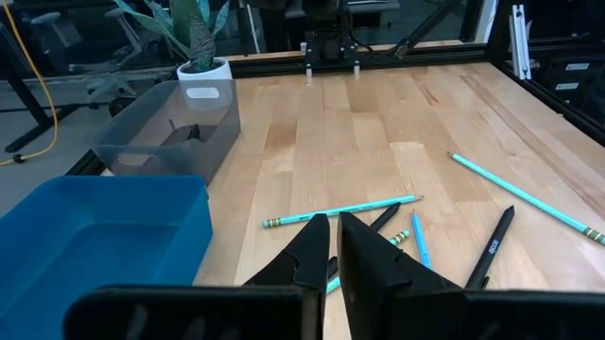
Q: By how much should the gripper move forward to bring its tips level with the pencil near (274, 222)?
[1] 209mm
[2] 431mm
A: 1
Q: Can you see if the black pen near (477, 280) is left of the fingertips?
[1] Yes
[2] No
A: 2
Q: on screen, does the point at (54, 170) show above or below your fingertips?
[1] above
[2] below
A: 1
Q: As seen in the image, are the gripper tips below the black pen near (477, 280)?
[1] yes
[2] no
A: 2
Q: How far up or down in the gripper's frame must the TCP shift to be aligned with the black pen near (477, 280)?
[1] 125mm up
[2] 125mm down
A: 2
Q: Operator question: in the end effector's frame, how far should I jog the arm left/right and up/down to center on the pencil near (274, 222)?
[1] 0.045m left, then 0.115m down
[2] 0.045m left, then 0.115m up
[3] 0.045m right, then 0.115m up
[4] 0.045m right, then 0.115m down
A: 1
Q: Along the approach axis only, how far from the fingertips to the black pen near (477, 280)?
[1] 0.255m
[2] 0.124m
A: 2
